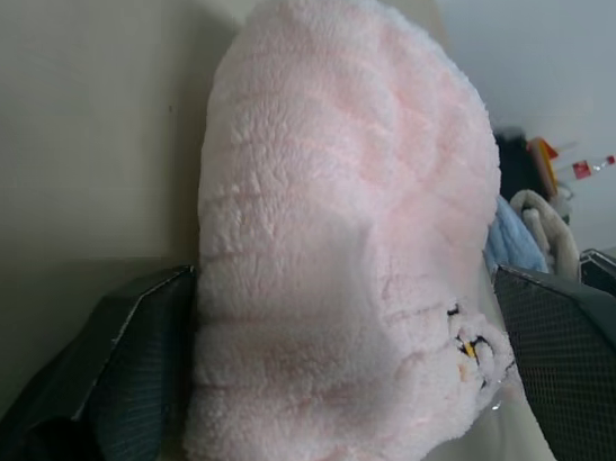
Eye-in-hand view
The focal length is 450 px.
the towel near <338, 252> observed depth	0.086 meters
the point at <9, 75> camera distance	0.082 meters
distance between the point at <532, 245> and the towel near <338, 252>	0.440 meters
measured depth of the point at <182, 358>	0.081 meters
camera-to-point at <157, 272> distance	0.083 meters
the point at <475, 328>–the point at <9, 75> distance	0.127 meters
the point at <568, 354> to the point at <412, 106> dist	0.078 meters
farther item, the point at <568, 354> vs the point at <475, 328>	The point at <475, 328>
